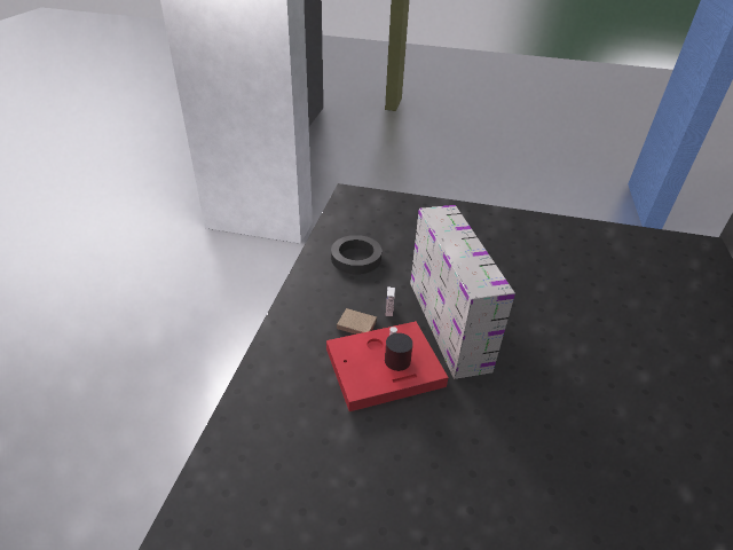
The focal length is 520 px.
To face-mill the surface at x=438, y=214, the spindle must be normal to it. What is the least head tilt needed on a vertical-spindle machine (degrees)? 0°
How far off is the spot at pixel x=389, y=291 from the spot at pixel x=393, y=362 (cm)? 16.8 cm
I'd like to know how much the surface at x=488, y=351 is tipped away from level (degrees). 90°
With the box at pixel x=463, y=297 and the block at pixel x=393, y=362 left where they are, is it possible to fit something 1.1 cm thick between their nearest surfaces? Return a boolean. true
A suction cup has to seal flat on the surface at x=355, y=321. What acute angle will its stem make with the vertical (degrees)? 0°
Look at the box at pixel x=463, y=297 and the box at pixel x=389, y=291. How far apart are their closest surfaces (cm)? 5.5 cm
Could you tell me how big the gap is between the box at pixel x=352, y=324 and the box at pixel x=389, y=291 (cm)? 2.2 cm
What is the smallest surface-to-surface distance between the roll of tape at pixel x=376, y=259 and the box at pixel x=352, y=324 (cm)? 12.0 cm
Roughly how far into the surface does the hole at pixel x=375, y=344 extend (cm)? 0.7 cm
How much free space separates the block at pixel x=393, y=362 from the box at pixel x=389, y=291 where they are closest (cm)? 4.7 cm
